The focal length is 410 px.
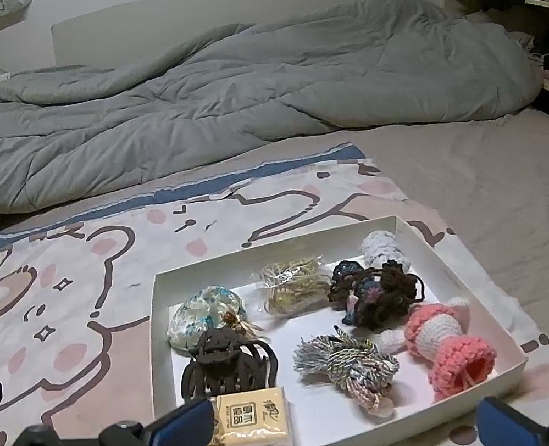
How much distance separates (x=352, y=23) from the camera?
1137 millimetres

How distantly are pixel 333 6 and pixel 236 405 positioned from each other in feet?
3.858

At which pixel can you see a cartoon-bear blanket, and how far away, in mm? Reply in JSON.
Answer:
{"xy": [66, 303], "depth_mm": 529}

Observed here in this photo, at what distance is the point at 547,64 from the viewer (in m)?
1.050

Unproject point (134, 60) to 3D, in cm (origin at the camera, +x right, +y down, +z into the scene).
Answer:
(-47.0, -54.5, 122.7)

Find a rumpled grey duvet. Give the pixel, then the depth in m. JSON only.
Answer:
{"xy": [231, 94], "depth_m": 0.923}

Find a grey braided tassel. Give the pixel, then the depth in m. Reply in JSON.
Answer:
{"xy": [349, 366], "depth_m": 0.335}

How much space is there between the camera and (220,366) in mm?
346

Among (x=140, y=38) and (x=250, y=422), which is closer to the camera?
(x=250, y=422)

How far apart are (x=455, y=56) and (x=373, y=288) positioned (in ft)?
3.033

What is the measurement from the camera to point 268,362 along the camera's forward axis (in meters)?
0.392

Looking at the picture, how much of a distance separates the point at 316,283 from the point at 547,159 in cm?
66.4

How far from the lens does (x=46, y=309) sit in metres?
0.521

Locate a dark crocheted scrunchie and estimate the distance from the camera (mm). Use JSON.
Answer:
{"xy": [379, 295], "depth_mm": 391}

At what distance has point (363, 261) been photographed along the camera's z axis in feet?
1.691

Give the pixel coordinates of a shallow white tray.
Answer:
(329, 433)

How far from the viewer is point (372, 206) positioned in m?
0.607

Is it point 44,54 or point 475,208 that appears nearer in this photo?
point 475,208

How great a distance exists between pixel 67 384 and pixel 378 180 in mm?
564

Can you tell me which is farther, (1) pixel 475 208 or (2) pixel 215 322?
(1) pixel 475 208

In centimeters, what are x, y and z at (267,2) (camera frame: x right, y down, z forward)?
(-5.3, -74.7, 124.5)

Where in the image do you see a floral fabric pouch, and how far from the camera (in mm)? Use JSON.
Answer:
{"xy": [203, 319], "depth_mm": 419}

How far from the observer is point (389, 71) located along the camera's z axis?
101.8 centimetres
